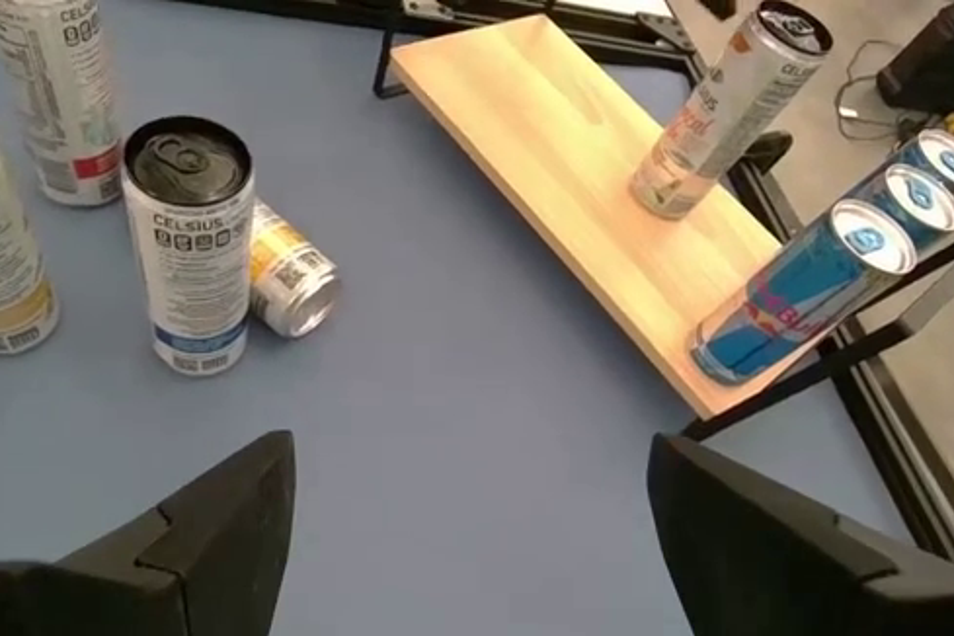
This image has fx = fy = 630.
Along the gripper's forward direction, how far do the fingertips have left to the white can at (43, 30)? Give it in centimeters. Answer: 26.0 centimeters in the pointing direction.
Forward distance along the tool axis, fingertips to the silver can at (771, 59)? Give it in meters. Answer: About 0.323 meters.
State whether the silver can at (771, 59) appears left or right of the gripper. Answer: The answer is right.
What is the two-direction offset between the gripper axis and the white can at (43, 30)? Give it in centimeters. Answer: It's 20.4 centimeters left and 9.8 centimeters up in the gripper's frame.
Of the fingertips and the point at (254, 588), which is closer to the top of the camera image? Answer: The fingertips are closer to the top edge than the point at (254, 588).
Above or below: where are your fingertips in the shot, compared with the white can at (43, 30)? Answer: The fingertips appear below the white can at (43, 30) in the shot.
